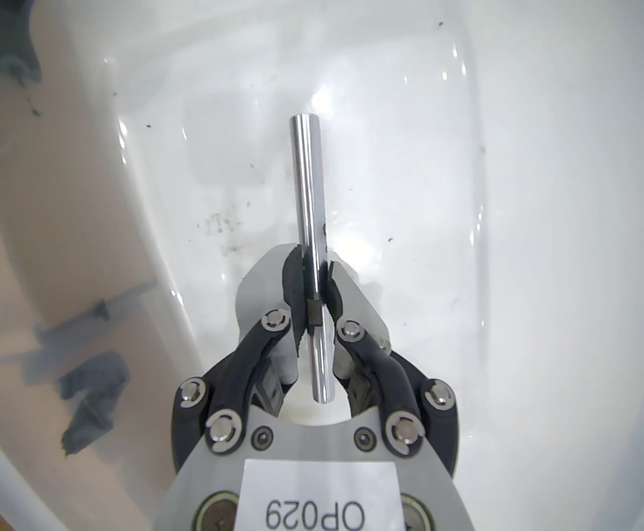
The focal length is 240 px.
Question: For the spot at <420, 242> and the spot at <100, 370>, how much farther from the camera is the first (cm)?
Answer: 3.5

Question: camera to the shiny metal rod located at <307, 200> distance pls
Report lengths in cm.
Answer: 11.0

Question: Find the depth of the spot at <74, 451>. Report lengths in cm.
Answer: 7.5

